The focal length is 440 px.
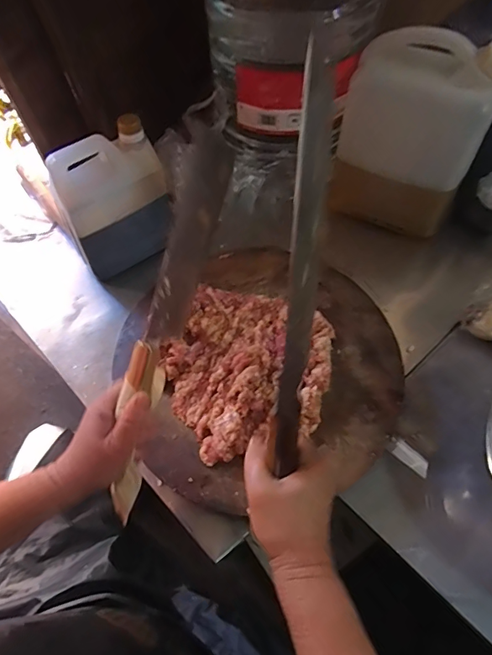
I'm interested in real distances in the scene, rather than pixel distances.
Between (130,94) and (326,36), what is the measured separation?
0.304 metres

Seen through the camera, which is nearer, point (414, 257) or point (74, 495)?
point (74, 495)

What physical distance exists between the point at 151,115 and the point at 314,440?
1.915 feet

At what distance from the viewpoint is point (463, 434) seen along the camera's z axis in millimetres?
635

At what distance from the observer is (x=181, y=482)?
51.6 cm

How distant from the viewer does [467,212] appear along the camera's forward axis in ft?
2.717

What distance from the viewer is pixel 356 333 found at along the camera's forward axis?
0.637 meters

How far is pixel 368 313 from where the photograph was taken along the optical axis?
2.183 feet

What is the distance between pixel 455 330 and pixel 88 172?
1.957 ft

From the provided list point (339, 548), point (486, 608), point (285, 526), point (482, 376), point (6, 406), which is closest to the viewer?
point (285, 526)

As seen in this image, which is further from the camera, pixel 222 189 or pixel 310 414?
pixel 310 414

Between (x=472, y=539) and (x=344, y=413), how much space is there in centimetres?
21.2

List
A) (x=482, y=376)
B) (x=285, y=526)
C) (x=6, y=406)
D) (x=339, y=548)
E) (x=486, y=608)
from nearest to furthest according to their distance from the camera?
(x=285, y=526) → (x=486, y=608) → (x=482, y=376) → (x=339, y=548) → (x=6, y=406)

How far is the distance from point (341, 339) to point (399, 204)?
271mm

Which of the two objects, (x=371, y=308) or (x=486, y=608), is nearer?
(x=486, y=608)

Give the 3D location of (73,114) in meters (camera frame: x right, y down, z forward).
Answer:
(-0.287, -0.351, 0.736)

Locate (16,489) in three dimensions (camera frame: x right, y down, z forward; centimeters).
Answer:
(-19.3, 13.6, 35.2)

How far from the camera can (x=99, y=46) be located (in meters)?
0.681

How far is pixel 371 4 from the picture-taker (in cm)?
64.9

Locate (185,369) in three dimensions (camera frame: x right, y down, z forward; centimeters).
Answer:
(-8.0, 5.6, 57.4)

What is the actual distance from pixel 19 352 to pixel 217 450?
0.980 metres

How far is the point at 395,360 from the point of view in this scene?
62.4cm

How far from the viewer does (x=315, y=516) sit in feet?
1.016
